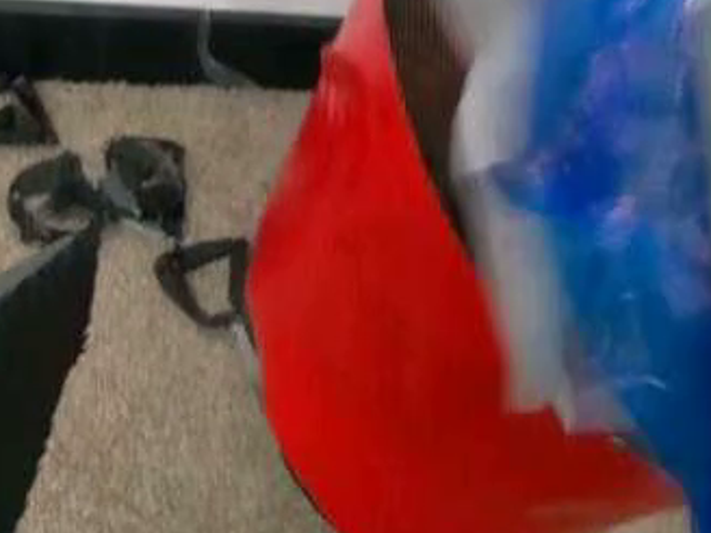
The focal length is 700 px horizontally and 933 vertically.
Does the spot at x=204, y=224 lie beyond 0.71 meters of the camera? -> no
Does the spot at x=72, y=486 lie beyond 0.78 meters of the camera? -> no
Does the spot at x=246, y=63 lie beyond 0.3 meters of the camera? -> yes
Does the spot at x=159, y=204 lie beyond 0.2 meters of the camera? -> yes
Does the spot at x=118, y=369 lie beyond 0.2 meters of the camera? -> yes
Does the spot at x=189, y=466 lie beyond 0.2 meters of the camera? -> yes
